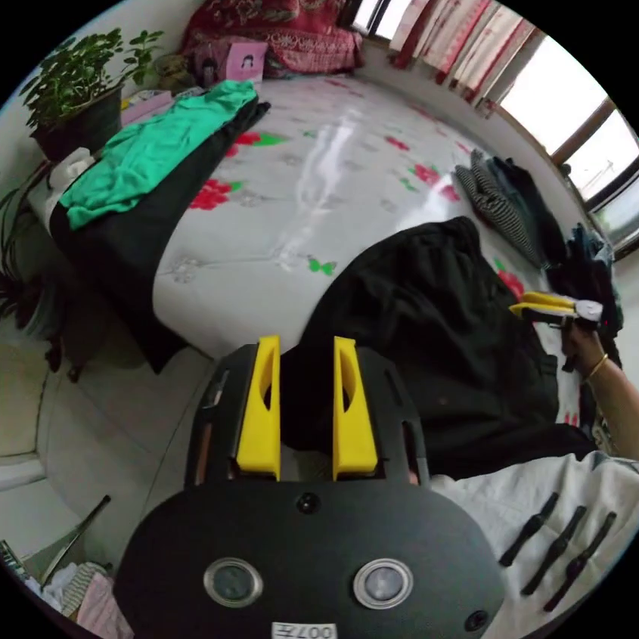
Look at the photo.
Operator: Need the closer of point (403, 172) and point (249, 233) to the camera.
Robot: It's point (249, 233).
Operator: From where this photo was taken, how far away is point (432, 193)? Use centimeters.
Robot: That's 41.4 cm.
Operator: How far is point (436, 186) from where the picture was taken? Use centimeters.
Robot: Roughly 43.6 cm from the viewpoint.
Operator: what depth is point (236, 154) at
Use centimeters.
Robot: Maybe 31.1 cm.
Operator: between point (218, 240) and point (361, 221) which is further from camera
Robot: Point (361, 221), I'd say.
